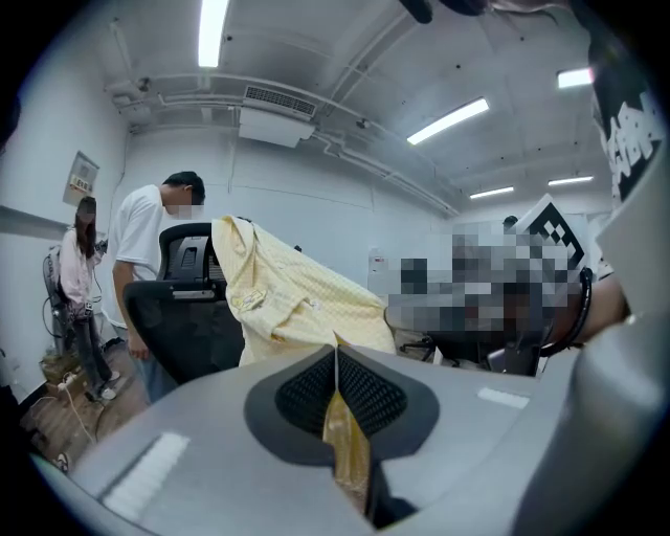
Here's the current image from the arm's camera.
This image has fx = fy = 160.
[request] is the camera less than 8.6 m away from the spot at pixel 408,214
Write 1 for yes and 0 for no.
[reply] 1
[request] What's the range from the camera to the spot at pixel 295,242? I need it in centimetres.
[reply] Approx. 239.2 cm
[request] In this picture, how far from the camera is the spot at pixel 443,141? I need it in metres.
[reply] Approx. 2.507 m
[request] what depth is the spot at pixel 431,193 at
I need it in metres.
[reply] Approx. 3.346 m
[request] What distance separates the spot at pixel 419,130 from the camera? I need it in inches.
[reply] Approx. 64.9 in
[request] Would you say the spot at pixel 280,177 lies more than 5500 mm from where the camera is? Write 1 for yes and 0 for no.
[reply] 0
